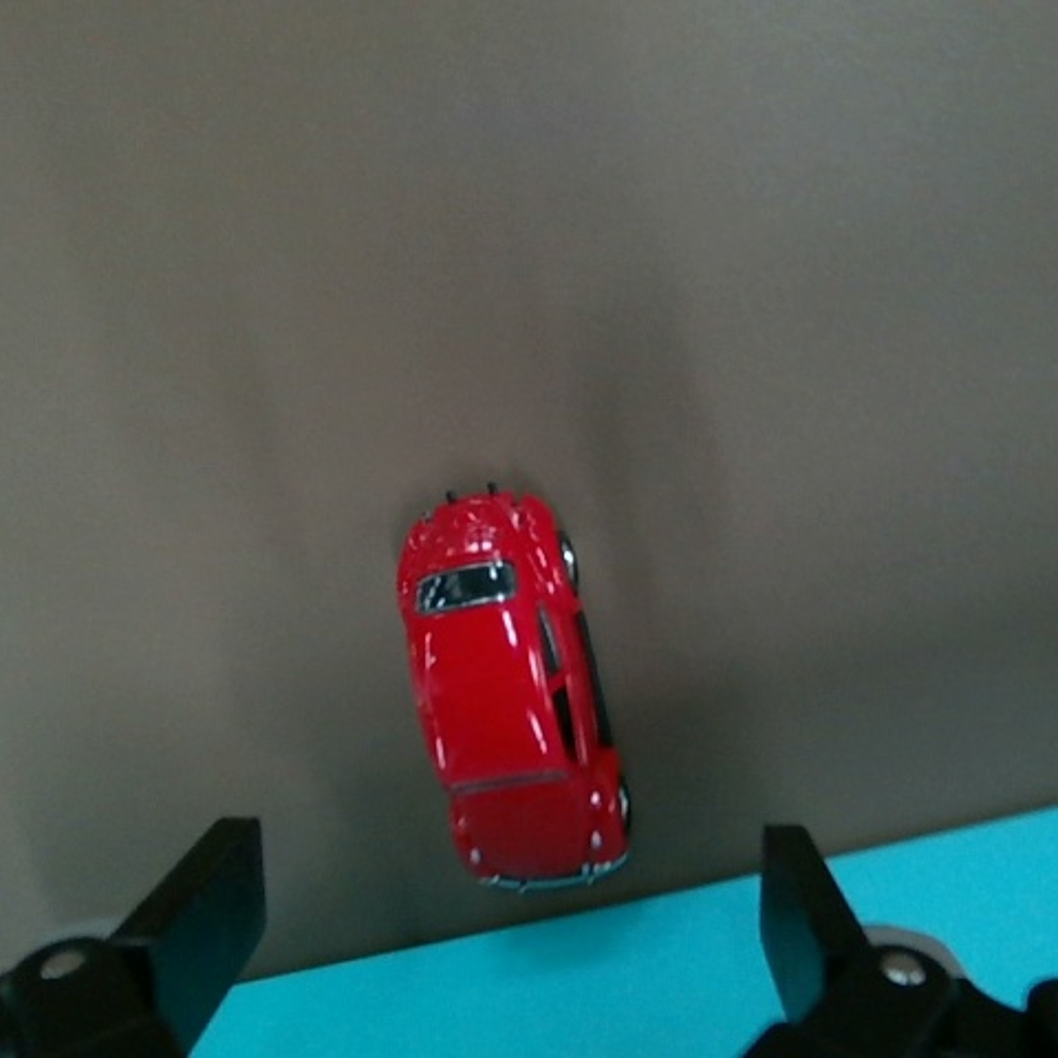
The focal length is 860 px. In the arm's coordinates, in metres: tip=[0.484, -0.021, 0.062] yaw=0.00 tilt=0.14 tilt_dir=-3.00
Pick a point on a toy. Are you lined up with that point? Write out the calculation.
Toy: at (510, 699)
Where the gripper would land: (548, 770)
Error right in the image ≈ -0.008 m
Error up in the image ≈ 0.017 m
Image right, in the arm's axes = (cos(yaw), sin(yaw)) = (cos(0.00), sin(0.00)) = (1.000, 0.000)
Image up, in the arm's axes = (-sin(yaw), cos(yaw)) = (0.000, 1.000)
Move = error right · image right + error up · image up = -0.008 · (1.000, 0.000) + 0.017 · (0.000, 1.000) = (-0.008, 0.017) m
New position = tip + move = (0.484, -0.021) + (-0.008, 0.017) = (0.476, -0.004) m
Distance to move = √((-0.008)² + 0.017²) = 0.019 m
Lined up (within 0.02 m)? 0.019 < 0.02, so yes
